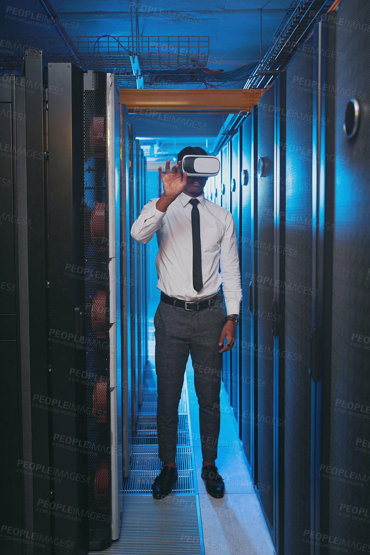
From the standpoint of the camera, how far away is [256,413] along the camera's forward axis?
238 cm

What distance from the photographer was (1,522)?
1.81 meters

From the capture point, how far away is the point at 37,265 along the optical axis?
1760 millimetres

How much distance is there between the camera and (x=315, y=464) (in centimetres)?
133

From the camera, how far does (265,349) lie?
7.04 feet

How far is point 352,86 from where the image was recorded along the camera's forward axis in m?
1.06

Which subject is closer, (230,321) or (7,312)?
(7,312)

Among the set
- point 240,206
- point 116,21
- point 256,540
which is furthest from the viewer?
point 116,21

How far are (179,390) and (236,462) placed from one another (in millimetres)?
740

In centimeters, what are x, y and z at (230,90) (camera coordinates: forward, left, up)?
(271, -30, 125)

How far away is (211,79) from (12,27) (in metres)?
1.82

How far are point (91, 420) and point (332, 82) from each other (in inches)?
67.5

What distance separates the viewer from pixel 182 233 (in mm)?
2342

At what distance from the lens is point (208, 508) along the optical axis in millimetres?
2234

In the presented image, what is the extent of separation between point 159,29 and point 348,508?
12.7 feet

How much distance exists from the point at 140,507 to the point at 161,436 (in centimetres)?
38

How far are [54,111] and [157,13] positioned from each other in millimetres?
2231

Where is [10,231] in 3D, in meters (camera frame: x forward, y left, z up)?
(1.75, 0.76, 0.20)

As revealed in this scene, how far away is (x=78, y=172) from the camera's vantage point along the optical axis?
1800 mm

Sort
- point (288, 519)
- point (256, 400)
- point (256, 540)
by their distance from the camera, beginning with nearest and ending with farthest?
point (288, 519), point (256, 540), point (256, 400)

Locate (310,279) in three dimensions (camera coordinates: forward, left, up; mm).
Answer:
(1374, -427, -5)

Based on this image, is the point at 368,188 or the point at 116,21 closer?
the point at 368,188
